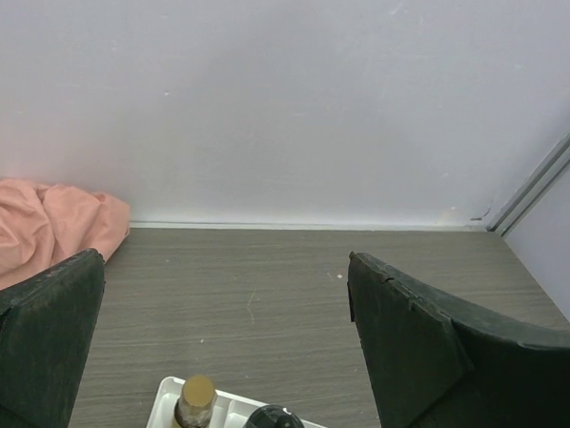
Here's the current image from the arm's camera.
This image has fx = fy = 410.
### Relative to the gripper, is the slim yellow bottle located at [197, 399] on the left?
yep

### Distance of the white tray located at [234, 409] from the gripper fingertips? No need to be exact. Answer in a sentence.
The distance from the fingertips to the white tray located at [234, 409] is 40 cm.

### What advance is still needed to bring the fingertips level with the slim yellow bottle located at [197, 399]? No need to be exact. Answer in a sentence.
The forward distance from the fingertips along the gripper's axis to the slim yellow bottle located at [197, 399] is 2 cm.

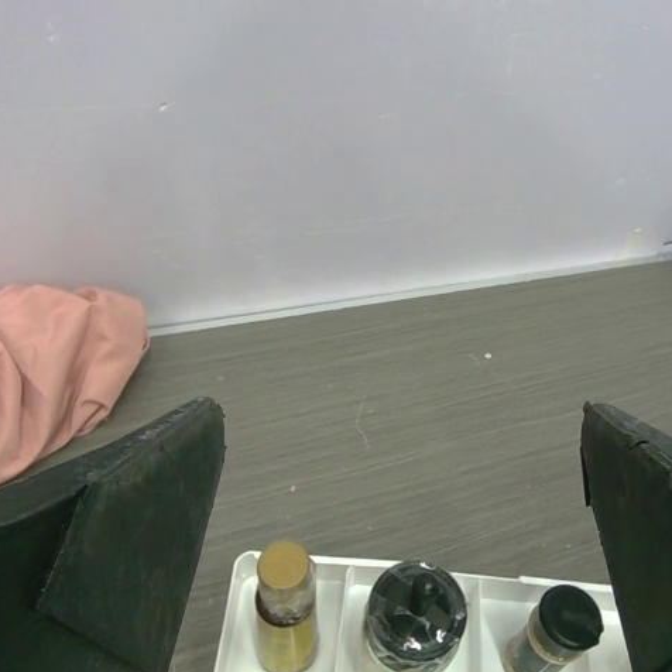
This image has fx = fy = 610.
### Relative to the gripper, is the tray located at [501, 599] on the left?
nope

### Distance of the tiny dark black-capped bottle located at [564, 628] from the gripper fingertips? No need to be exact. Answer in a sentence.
The distance from the fingertips to the tiny dark black-capped bottle located at [564, 628] is 30 cm.

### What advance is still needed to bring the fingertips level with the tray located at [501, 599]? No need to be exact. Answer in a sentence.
The forward distance from the fingertips along the gripper's axis to the tray located at [501, 599] is 7 cm.

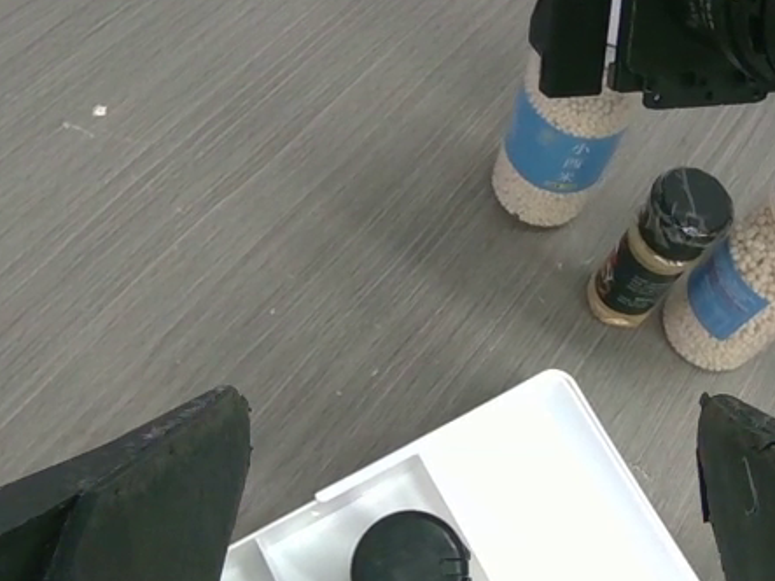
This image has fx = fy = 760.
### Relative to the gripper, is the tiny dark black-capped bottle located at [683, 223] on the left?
nope

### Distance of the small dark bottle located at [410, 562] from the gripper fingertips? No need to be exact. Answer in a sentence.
The distance from the fingertips to the small dark bottle located at [410, 562] is 13 cm.

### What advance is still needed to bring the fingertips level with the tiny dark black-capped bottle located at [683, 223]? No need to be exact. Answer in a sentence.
The forward distance from the fingertips along the gripper's axis to the tiny dark black-capped bottle located at [683, 223] is 17 cm.

